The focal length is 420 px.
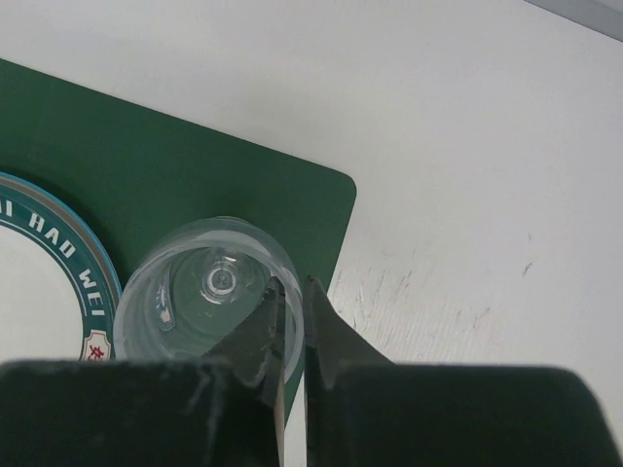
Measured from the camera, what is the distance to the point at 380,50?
0.325 m

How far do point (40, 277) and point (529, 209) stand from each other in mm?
371

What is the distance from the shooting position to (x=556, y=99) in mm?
352

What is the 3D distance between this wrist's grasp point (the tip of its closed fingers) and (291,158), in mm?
181

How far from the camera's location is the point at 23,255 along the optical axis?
0.270 meters

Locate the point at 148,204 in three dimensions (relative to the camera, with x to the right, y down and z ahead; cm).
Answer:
(-11.7, -2.0, 29.6)

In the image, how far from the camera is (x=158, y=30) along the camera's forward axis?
0.296 m

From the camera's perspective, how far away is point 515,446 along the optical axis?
0.031 metres

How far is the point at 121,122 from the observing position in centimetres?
29.1

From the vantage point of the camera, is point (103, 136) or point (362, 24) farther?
point (362, 24)

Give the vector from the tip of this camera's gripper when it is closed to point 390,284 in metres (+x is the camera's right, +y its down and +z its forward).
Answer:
(0.067, 0.021, 0.182)

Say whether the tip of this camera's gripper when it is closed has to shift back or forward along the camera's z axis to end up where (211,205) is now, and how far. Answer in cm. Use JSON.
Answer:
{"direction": "forward", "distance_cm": 15.5}

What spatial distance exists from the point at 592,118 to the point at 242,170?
295mm

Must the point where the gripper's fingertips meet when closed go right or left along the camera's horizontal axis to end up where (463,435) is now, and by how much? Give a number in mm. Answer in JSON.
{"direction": "right", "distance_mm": 17}

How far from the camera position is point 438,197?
1.103 feet

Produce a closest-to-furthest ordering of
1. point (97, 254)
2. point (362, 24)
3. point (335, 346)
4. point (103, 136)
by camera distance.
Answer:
point (335, 346)
point (97, 254)
point (103, 136)
point (362, 24)

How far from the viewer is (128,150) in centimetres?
29.3

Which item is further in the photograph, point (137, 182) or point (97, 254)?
point (137, 182)

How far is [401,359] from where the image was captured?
1.100ft

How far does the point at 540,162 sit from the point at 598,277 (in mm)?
112

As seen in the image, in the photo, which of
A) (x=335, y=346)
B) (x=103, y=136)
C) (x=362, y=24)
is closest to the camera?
(x=335, y=346)

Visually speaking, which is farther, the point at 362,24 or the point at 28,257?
the point at 362,24

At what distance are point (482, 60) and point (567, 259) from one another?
179mm

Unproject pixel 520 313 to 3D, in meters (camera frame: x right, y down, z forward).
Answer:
(0.173, 0.067, 0.352)

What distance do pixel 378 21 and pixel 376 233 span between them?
16.2 cm

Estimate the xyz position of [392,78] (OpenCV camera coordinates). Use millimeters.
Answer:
(62, -120, 327)

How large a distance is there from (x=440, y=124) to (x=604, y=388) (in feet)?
0.892
